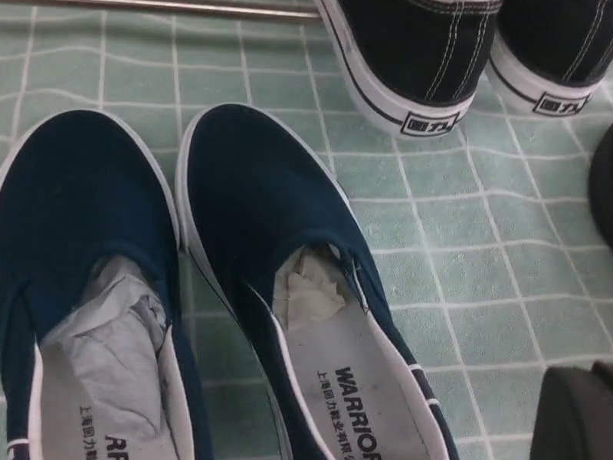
[request] How far from the camera would you say point 87,202 is? Measure in millimetres. Roughly is fine. Format: JSON
[reply] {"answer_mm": 319}
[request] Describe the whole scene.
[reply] Two navy slip-on shoes with white edges lie side by side on a green surface with pale crossing lines, with crumpled paper stuffed inside them. The heels of two black shoes with white soles show at the top right, and part of a metal-looking rod runs along the top edge. Dark shapes are partly visible at the right edge.
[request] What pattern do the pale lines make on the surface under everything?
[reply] Grid
[request] In this photo, does point 80,28 lie less than 1000 mm from the point the shot was taken from? Format: JSON
[reply] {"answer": true}
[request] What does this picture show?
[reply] It shows a pair of dark blue slip-on shoes and part of a pair of black shoes on a green surface, seen from above.
[request] the depth at the shoes at 260,196? Measure in millimetres. Roughly is fine. Format: JSON
[reply] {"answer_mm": 331}
